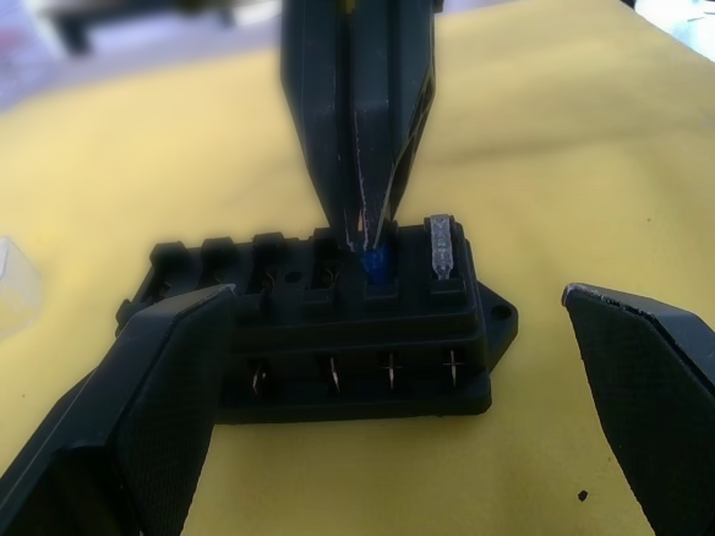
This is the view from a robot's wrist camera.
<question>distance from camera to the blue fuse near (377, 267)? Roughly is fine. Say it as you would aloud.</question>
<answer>eleven centimetres</answer>
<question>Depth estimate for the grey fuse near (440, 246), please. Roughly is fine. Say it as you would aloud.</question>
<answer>eleven centimetres</answer>
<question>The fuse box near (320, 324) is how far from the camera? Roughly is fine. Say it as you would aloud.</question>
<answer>eleven centimetres</answer>
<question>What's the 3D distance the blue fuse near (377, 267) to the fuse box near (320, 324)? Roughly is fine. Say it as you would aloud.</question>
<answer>two centimetres</answer>
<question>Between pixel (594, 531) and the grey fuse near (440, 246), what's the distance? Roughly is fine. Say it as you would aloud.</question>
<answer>six centimetres</answer>
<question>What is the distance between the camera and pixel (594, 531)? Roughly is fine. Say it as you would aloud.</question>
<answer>nine centimetres</answer>
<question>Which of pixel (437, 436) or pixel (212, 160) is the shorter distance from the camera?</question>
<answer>pixel (437, 436)</answer>
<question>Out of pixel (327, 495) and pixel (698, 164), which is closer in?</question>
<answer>pixel (327, 495)</answer>
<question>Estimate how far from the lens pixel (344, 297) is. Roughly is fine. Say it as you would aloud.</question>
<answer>eleven centimetres</answer>
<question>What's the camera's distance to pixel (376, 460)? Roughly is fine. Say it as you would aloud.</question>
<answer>eleven centimetres</answer>
